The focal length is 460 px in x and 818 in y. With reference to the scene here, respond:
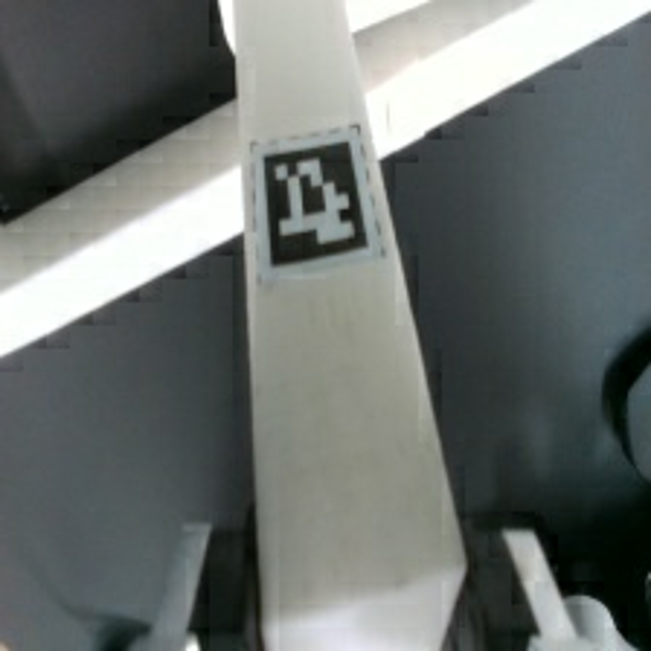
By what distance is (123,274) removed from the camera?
0.210 meters

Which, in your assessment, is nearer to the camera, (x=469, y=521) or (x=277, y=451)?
(x=277, y=451)

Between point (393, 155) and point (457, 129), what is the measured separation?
0.115 ft

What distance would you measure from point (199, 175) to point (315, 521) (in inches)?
5.78

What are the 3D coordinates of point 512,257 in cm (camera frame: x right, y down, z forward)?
(11.7, -2.3, 29.5)

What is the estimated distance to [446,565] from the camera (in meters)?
0.076

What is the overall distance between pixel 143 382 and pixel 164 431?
31mm

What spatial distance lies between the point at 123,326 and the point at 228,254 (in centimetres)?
6.7

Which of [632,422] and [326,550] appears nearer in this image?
[326,550]

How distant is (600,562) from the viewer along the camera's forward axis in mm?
528

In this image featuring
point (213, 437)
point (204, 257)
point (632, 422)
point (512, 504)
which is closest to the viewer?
point (204, 257)

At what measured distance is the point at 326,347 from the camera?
0.295 feet

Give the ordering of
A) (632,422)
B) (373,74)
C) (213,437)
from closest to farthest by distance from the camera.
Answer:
(373,74) < (213,437) < (632,422)

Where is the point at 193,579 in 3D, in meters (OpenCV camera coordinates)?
(-0.023, 0.025, 0.078)

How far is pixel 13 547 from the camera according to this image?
335mm

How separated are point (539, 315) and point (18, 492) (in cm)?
36.4

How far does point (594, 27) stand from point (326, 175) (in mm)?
155

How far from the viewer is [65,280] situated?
20.6 cm

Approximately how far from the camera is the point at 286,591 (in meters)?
0.074

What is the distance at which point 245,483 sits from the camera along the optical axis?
1.144ft

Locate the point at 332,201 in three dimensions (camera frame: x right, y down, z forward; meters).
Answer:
(0.001, -0.015, 0.103)

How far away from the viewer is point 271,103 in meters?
0.115

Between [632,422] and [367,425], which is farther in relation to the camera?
[632,422]
